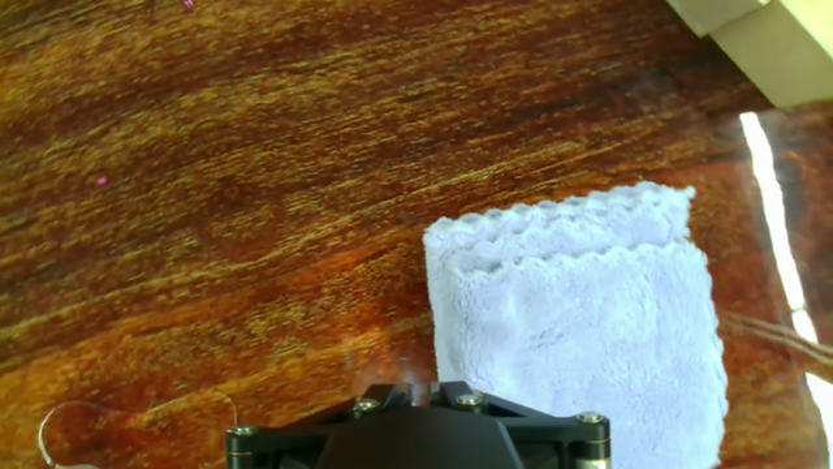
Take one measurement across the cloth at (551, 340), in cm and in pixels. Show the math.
Real size ~ 14.9 cm
Endpoints: (436, 355), (716, 320)
Size in pixels = sqrt((716 - 436)**2 + (355 - 320)**2) = 282 px
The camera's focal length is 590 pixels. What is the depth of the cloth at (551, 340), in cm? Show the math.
Depth = focal length * real size / size in pixels = 590 * 14.9 / 282 = 31.2 cm
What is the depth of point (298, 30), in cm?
31.3
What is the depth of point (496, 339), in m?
0.29
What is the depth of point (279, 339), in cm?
32.7
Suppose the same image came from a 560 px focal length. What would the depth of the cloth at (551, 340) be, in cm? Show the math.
Depth = focal length * real size / size in pixels = 560 * 14.9 / 282 = 29.6 cm
